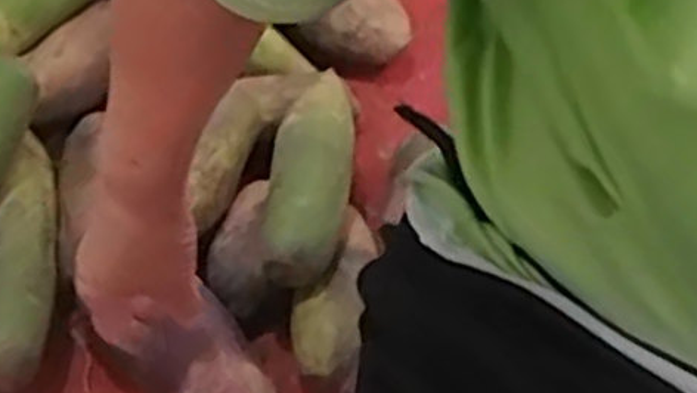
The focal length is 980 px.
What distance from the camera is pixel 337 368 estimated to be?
25.40 inches

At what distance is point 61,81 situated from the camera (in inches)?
30.56

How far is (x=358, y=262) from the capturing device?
0.717 meters

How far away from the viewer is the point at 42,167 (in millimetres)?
749

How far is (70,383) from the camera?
0.711 metres

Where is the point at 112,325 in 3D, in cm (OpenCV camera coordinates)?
(-13.8, 7.6, 56.0)

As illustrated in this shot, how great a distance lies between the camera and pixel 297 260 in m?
0.667

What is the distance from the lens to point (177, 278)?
0.528m

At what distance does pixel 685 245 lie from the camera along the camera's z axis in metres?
0.238

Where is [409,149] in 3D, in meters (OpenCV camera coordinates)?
(0.046, -0.034, 0.749)

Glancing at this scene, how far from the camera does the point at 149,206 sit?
1.578ft
